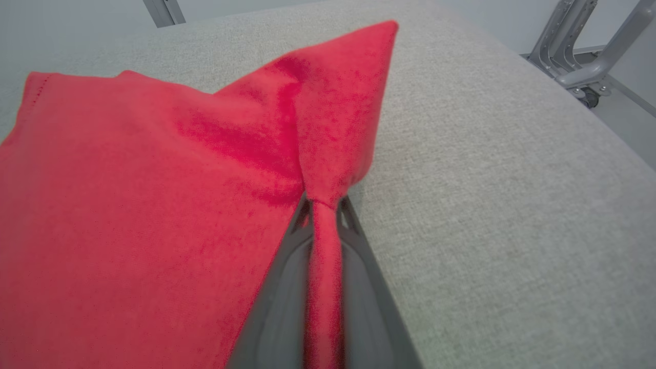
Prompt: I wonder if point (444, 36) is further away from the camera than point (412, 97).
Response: yep

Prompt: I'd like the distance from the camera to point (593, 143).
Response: approximately 6 inches

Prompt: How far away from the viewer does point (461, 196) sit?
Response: approximately 5 inches

